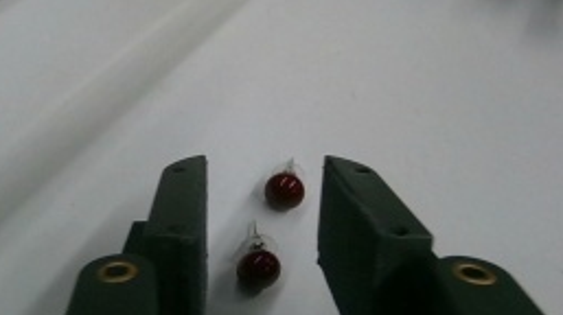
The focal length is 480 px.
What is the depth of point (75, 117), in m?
0.149
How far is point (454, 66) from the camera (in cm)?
19.7
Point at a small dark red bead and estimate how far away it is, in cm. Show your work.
Position in the image: (259, 267)
Edges: (243, 284), (273, 255)
Apparent size = sqrt((273 - 243)**2 + (284 - 255)**2) = 42 px
True size ~ 1.1 cm
Distance from the camera = focal length * true size / apparent size = 480 * 1.1 / 42 = 12.6 cm
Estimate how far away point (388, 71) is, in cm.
18.8
